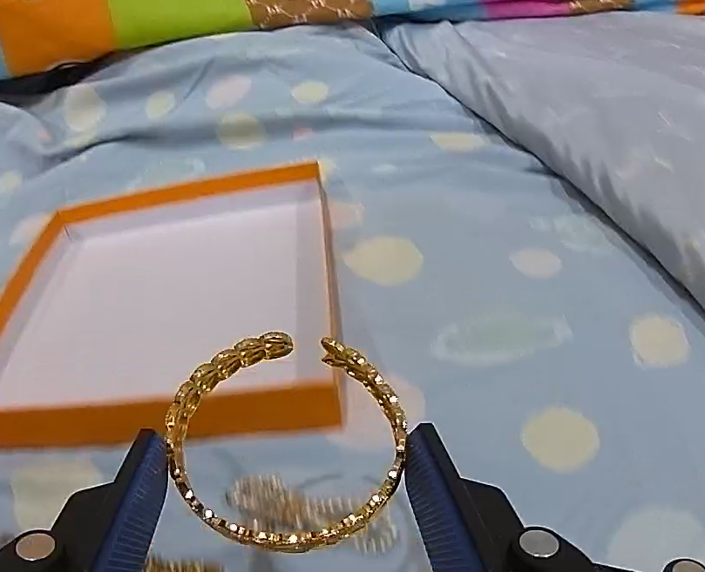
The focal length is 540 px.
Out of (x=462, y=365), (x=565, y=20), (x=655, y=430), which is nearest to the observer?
(x=655, y=430)

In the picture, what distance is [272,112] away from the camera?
0.461 meters

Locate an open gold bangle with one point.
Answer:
[284, 445]

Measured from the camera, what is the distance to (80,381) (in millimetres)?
267

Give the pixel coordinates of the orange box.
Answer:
(145, 419)

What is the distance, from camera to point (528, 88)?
17.14 inches

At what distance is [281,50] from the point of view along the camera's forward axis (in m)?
0.509

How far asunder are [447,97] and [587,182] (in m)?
0.203

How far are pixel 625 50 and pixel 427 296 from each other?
0.453 meters

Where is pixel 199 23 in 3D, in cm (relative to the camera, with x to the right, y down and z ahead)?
(-15.9, -29.0, 52.7)

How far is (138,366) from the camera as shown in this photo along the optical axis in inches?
10.70

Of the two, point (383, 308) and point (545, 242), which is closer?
point (383, 308)

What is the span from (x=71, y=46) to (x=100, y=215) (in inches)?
10.50

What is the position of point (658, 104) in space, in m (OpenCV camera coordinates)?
(0.263, -0.154, 0.389)

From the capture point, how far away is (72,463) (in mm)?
220

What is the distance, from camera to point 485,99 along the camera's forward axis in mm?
446

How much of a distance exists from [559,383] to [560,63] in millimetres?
369

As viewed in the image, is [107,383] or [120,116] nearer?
[107,383]

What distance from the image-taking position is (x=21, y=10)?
449mm
